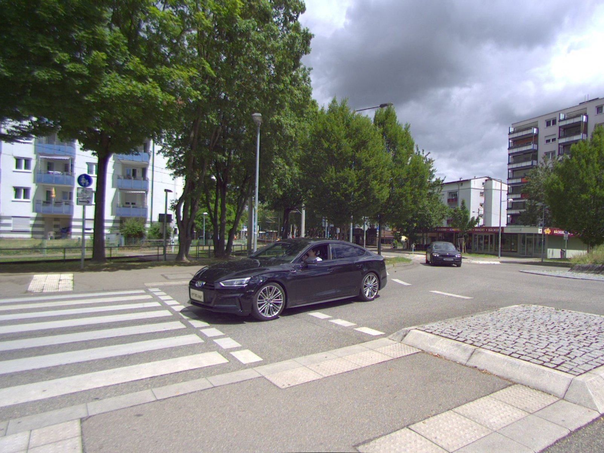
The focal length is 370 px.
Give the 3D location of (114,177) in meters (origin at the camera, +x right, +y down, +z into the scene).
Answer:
(-18.94, -4.83, 39.40)

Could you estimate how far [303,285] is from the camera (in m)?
7.03

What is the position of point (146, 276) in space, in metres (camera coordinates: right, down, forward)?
(-4.47, 1.40, 11.09)

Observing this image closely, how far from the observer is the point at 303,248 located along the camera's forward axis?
8.99m

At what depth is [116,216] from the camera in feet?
129

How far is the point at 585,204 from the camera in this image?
1063 inches

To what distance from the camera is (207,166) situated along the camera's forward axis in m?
19.8

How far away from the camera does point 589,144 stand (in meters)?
27.6

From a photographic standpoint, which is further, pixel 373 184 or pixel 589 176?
pixel 589 176

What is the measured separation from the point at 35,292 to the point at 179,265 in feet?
17.5

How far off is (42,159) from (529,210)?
62.4 meters

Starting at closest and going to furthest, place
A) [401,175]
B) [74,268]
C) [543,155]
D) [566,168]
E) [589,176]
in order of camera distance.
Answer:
[74,268]
[401,175]
[589,176]
[566,168]
[543,155]

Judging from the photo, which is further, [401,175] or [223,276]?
[401,175]

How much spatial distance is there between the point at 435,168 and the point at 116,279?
49248mm

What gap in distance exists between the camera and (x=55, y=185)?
38.8 meters

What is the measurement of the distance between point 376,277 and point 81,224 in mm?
37963

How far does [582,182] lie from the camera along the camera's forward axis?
26732 mm

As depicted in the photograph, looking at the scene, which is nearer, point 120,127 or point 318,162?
point 120,127

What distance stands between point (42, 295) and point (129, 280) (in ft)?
7.52

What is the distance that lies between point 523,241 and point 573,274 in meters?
36.2

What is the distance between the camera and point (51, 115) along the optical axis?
1272 centimetres

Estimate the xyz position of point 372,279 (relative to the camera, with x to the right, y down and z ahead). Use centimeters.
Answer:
(167, 121, 865)

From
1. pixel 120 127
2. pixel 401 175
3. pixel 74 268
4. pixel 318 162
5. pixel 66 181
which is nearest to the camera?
pixel 74 268
